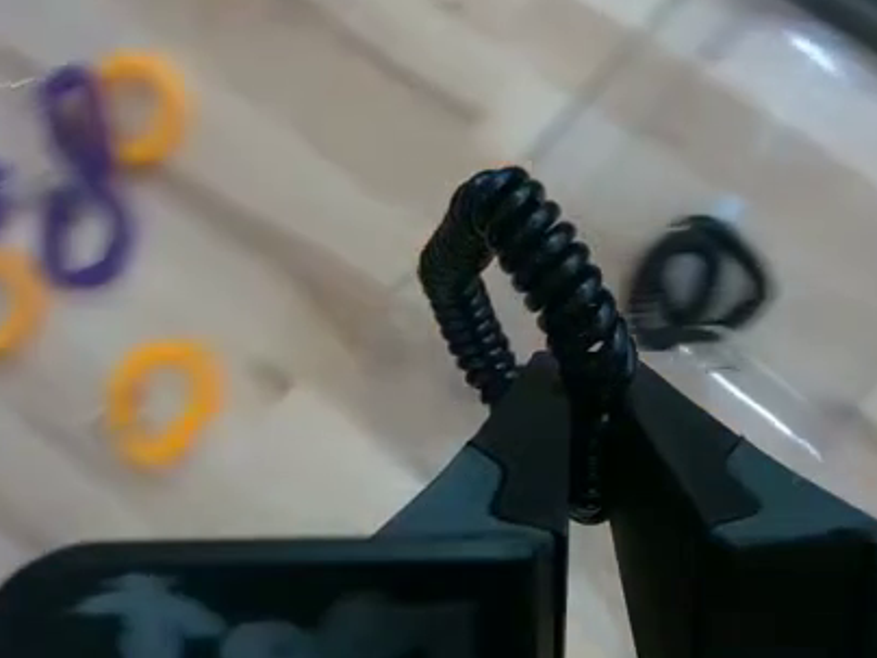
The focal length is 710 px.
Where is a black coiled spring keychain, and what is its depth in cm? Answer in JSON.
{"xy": [500, 222], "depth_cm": 9.3}
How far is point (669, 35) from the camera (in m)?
0.326
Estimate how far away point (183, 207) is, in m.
0.329
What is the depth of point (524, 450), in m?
0.073
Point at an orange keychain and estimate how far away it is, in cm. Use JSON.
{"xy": [153, 448], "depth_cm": 31.3}
